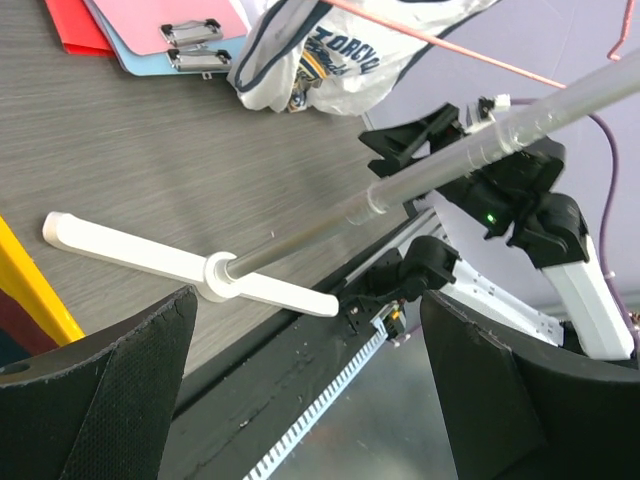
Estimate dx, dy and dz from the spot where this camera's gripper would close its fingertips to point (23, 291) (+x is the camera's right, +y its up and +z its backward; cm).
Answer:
(-23.3, -2.1, -15.9)

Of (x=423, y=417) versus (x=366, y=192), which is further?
(x=423, y=417)

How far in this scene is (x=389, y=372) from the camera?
651 millimetres

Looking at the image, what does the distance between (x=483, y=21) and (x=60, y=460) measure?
2.762 feet

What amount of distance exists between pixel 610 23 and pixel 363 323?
23.86 inches

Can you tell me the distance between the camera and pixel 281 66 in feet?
1.48

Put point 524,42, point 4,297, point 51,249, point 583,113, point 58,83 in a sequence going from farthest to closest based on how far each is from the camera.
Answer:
point 524,42
point 58,83
point 51,249
point 4,297
point 583,113

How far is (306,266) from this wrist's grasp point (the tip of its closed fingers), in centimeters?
44.2

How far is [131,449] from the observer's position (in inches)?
3.69

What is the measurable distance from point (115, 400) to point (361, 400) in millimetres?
555

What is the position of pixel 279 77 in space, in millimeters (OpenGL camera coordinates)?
(-50, 199, -473)

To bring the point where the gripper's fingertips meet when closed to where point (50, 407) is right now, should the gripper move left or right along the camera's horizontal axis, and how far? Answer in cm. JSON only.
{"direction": "left", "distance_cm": 4.2}

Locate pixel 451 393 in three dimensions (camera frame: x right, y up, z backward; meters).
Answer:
(0.039, -0.045, -0.115)

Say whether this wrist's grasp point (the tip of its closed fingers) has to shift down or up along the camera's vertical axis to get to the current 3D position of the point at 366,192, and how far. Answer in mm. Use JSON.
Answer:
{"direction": "up", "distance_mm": 57}

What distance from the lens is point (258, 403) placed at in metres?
0.47

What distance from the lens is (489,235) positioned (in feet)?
1.63

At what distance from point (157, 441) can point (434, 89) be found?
32.41 inches

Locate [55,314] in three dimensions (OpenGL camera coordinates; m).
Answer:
(-0.211, -0.058, -0.309)

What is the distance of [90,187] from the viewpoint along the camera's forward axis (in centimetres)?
41.0

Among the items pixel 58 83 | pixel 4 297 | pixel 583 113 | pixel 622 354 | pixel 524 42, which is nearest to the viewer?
pixel 583 113

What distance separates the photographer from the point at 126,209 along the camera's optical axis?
430 millimetres

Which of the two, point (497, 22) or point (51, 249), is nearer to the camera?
point (51, 249)

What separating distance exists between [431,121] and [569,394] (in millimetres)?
473

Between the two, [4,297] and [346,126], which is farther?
[346,126]

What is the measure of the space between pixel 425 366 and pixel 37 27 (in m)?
0.74

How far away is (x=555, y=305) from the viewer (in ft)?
2.73

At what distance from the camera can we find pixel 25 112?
1.265ft
